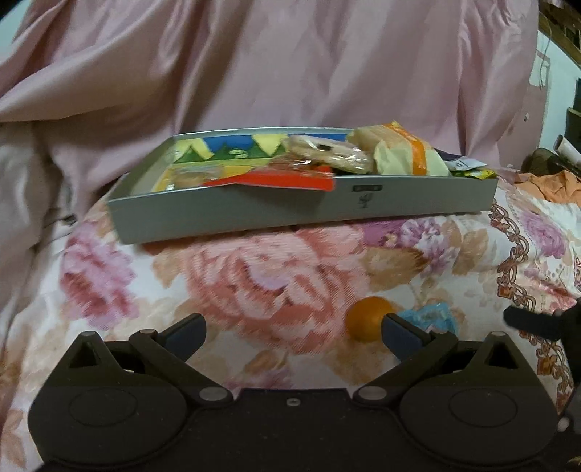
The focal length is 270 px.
> What distance separates pixel <251, 307> from the camera (centimeters)? Round it.
21 centimeters.
> Give me the depth of pixel <313, 174>. Measure in centimeters. Round it.
17 centimeters.
> how far pixel <344, 332> from pixel <313, 174>
Measure in centimeters. Round it.
12 centimeters.
> Depth estimate for pixel <200, 275>, please. Measure in centimeters. Round it.
21 centimeters.
> Range to pixel <330, 123> (centimeters)? Round it.
45 centimeters.
